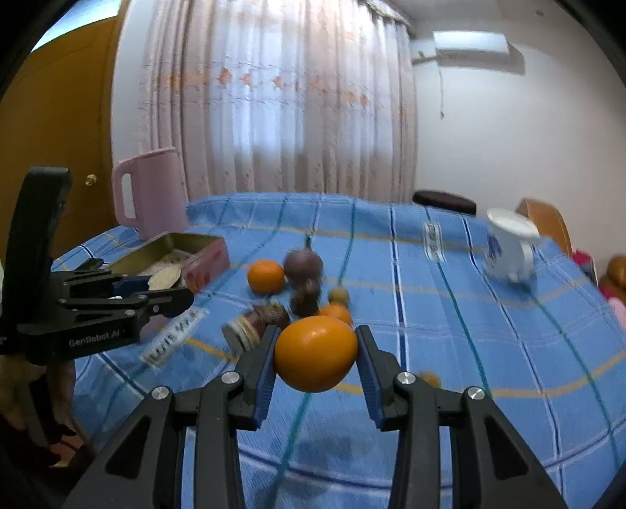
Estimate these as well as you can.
> Printed on a clear overhead transparency and flipped over, which side of the white mug would the orange at (316,351) show up on, left or right?
right
> A tight bounding box around the white mug must grow to also include the orange at (316,351). Which side edge has to be pushed outward, the right or left one?
left
